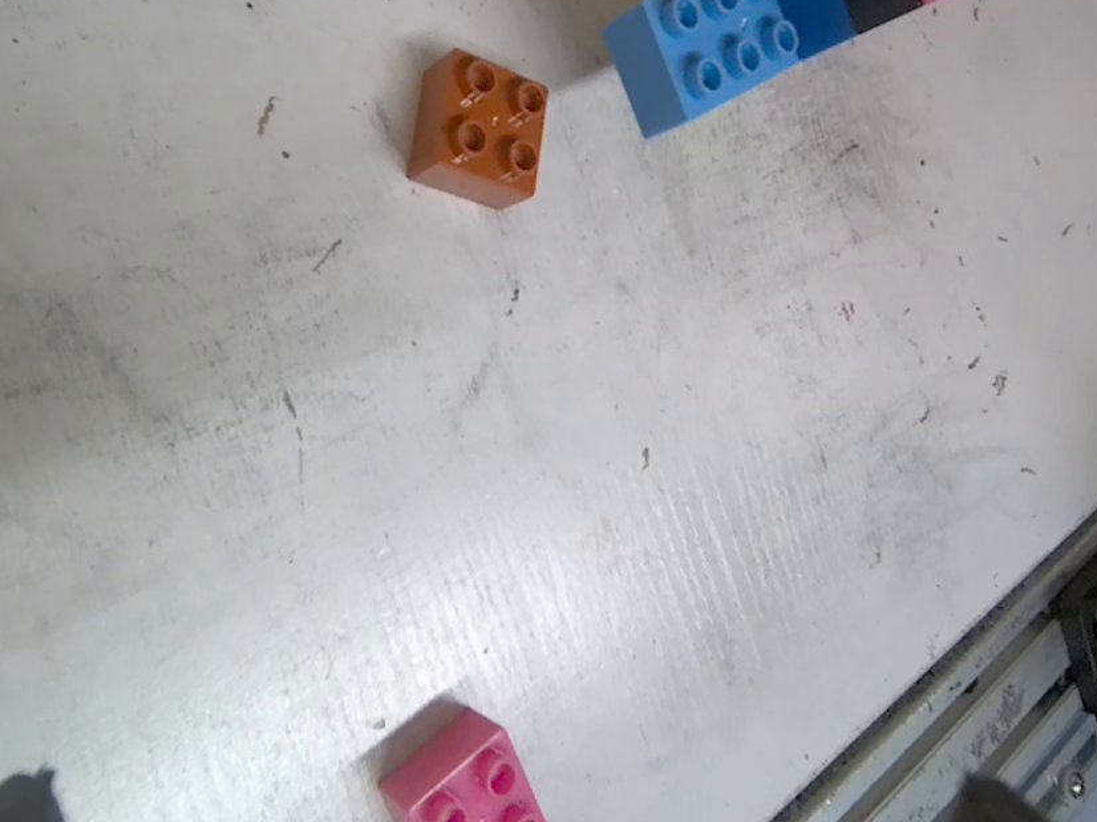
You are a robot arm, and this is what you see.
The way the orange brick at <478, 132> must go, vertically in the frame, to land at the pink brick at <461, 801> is down.
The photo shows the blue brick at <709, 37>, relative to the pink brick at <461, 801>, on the right.
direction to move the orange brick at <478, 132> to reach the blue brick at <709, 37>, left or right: right
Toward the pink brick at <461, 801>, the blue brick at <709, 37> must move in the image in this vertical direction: down.
